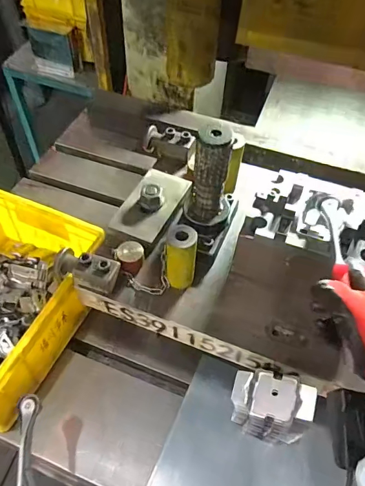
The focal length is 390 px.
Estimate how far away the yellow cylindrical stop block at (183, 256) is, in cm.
53.7
